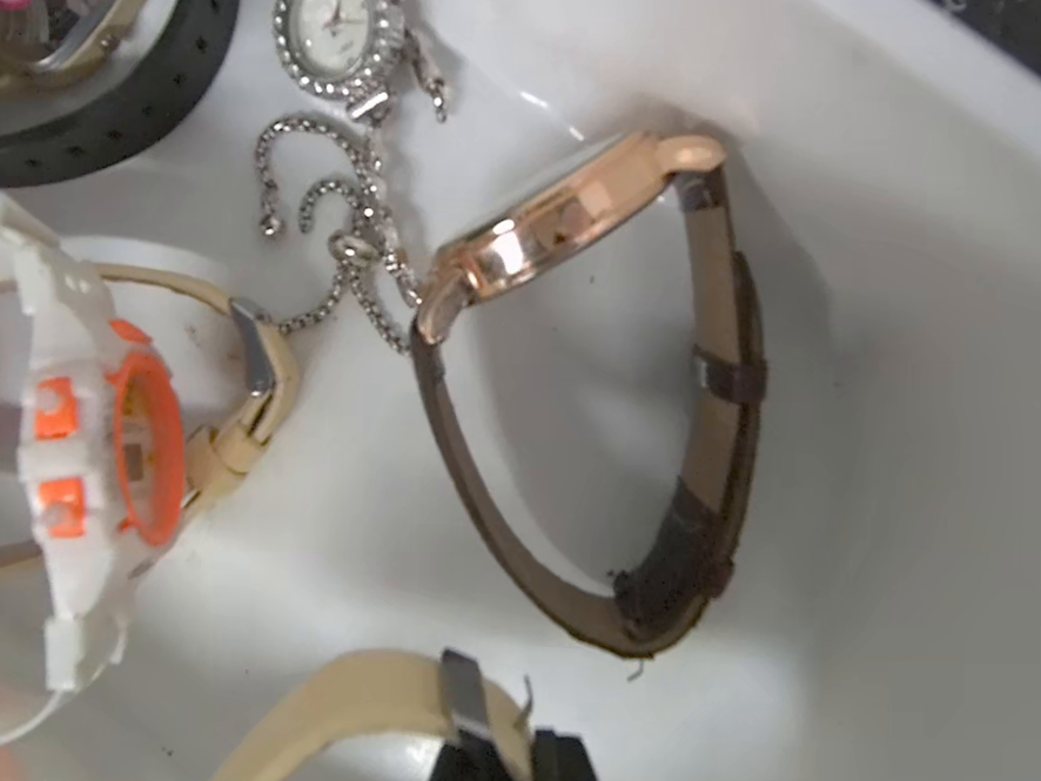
[request] For a 10 cm opening, is the rose-gold watch at column 633, row 623 narrow enough? Return a boolean.
[reply] true
